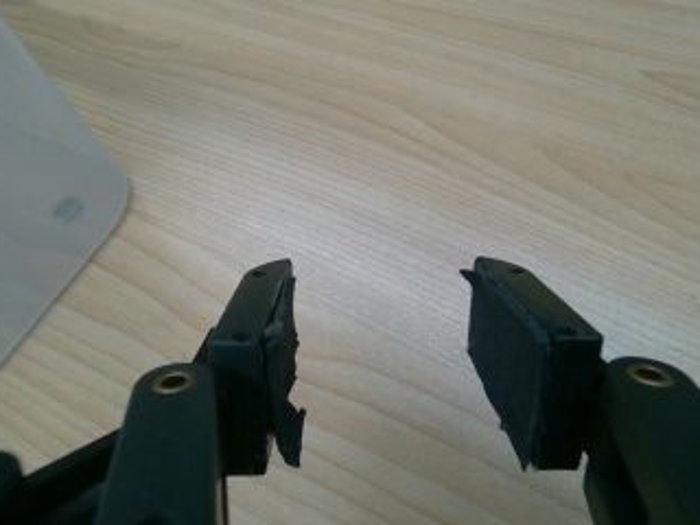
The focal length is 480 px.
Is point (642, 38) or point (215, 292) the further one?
point (642, 38)

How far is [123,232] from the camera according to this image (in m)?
0.192

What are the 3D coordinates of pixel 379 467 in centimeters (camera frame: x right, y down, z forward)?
(0.8, 5.9, 13.6)

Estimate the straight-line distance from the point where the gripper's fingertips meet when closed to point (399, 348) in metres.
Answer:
0.048

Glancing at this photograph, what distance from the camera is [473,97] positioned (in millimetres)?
202

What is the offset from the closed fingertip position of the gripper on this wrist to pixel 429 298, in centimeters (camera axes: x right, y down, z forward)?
(1.9, 0.6, 4.9)

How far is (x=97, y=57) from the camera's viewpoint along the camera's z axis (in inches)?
9.94

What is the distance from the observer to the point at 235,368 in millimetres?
70

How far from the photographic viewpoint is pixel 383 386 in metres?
0.149

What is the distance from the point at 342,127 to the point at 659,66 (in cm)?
13.4

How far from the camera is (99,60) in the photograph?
252mm

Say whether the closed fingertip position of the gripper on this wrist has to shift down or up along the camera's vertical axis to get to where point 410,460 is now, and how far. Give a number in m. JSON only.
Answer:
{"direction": "down", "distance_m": 0.050}

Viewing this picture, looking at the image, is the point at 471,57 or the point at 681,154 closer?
the point at 681,154

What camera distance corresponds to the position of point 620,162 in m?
0.177

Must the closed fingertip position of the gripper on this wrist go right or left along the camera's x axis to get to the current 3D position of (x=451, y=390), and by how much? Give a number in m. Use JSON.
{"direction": "right", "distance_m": 0.023}

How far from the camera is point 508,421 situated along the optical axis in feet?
0.269

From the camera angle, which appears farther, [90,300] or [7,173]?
[90,300]

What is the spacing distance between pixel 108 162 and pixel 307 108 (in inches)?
3.39

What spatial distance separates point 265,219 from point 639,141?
0.478 feet

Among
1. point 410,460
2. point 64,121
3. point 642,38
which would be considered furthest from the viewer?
point 642,38

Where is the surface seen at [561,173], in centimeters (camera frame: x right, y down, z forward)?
(7.9, -3.3, 17.8)

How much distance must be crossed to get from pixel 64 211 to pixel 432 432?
147 mm

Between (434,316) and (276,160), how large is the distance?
0.310 ft

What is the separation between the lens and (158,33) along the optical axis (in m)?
0.257

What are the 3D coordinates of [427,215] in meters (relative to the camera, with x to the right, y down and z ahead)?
(0.029, -0.017, 0.177)

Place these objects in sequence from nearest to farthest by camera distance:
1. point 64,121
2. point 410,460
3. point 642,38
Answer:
point 410,460 → point 64,121 → point 642,38

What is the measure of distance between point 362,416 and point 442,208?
0.265 ft
